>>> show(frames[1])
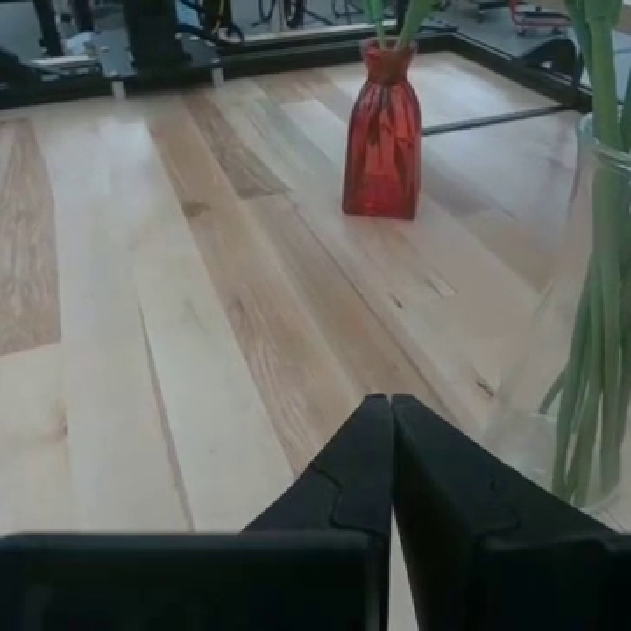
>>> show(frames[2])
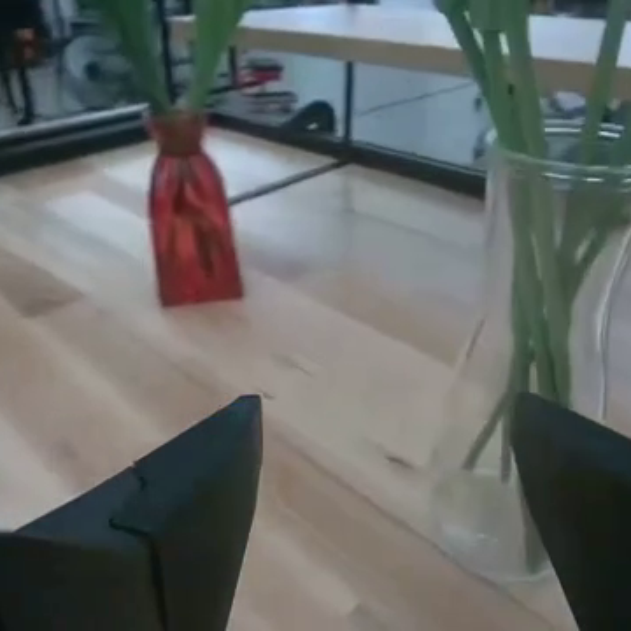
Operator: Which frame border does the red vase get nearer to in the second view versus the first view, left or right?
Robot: left
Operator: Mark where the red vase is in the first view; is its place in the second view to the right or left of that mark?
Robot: left
